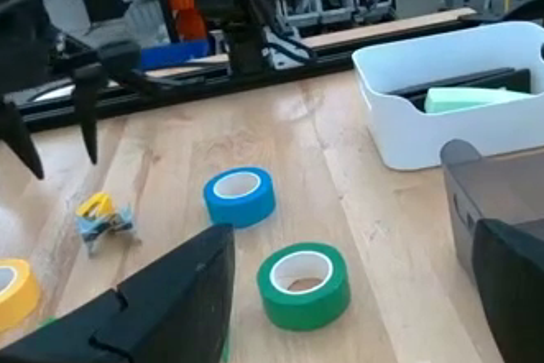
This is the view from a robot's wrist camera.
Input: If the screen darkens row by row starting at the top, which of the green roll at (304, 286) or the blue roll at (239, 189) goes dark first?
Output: The blue roll.
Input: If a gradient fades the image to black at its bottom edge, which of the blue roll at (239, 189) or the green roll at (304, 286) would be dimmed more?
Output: The green roll.
